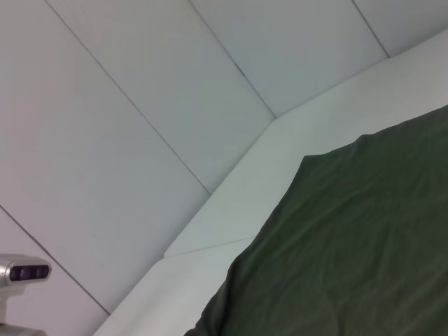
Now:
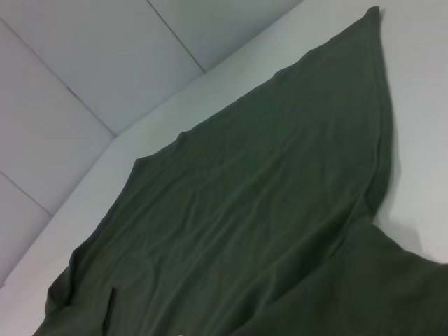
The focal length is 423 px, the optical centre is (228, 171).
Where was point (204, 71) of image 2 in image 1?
[388, 56]
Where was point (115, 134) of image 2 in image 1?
[275, 115]
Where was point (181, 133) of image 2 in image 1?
[362, 135]
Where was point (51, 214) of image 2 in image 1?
[209, 193]
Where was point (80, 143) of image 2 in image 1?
[241, 122]
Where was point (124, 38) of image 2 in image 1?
[302, 16]
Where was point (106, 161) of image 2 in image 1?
[266, 145]
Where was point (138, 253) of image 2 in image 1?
[312, 285]
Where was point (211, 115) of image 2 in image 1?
[402, 117]
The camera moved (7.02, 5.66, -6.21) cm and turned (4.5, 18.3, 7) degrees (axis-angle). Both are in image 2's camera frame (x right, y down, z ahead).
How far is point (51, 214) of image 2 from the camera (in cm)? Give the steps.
In image 1: (209, 193)
Lens distortion: small
With the camera's turn undone = (209, 193) rotated by (-4.5, -18.3, -7) degrees = (72, 240)
Shift in y = 240 - 214 = 26 px
Pixels from centre = 240 - 171 = 69 px
Depth = (focal length * move down - pixels from centre * move ahead) / shift = (423 * 5.66 - 69 * (-6.21)) / 26 = (2394.18 - (-428.49)) / 26 = 2822.67 / 26 = 108.6 cm
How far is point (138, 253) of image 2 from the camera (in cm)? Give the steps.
In image 1: (312, 285)
Lens distortion: small
With the camera's turn undone = (312, 285) rotated by (-4.5, -18.3, -7) degrees = (192, 316)
Shift in y = 316 - 253 = 63 px
Pixels from centre = 316 - 171 = 145 px
Depth = (focal length * move down - pixels from centre * move ahead) / shift = (423 * 5.66 - 145 * (-6.21)) / 63 = (2394.18 - (-900.45)) / 63 = 3294.63 / 63 = 52.3 cm
